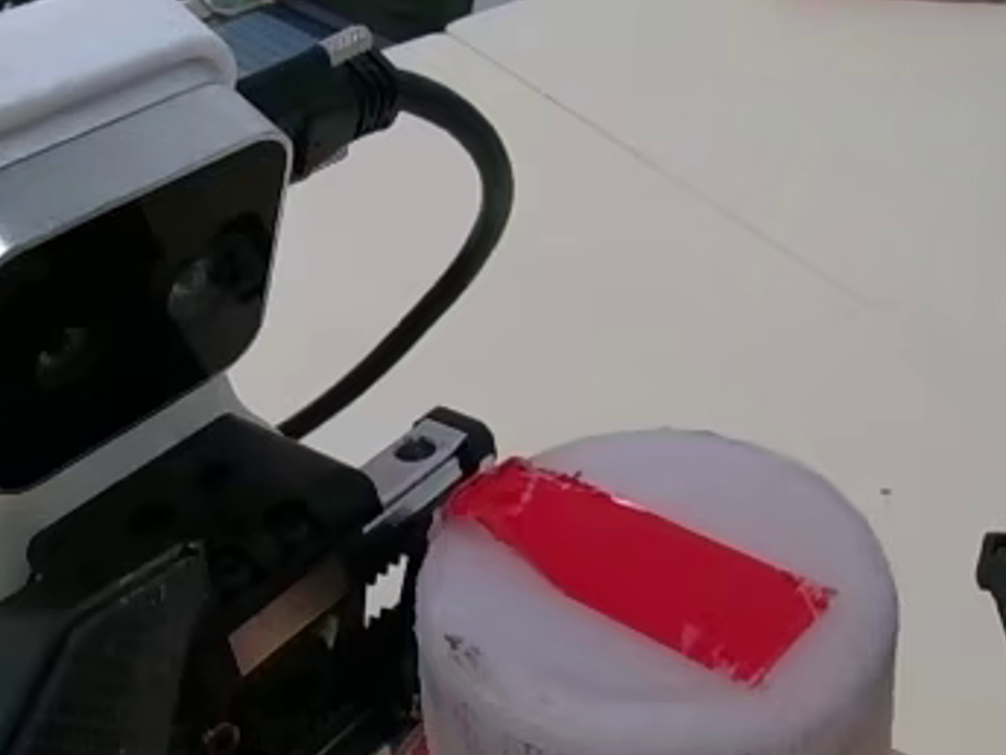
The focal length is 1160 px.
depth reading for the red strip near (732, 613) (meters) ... 0.089
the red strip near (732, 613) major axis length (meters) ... 0.031
